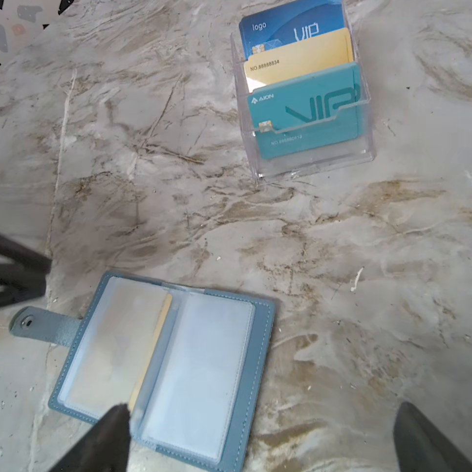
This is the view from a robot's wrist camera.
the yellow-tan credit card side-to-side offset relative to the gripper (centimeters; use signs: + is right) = 5.3
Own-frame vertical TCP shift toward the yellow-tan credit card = up
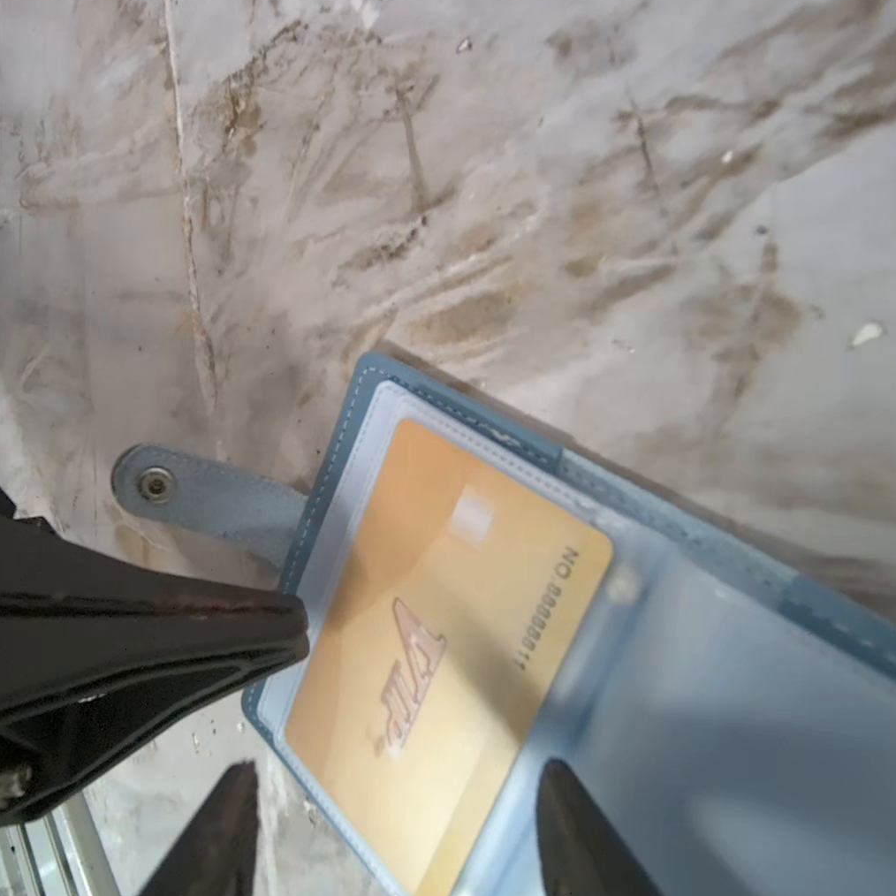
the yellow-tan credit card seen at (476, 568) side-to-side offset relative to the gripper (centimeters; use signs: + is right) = 1.8
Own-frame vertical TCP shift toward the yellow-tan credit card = up
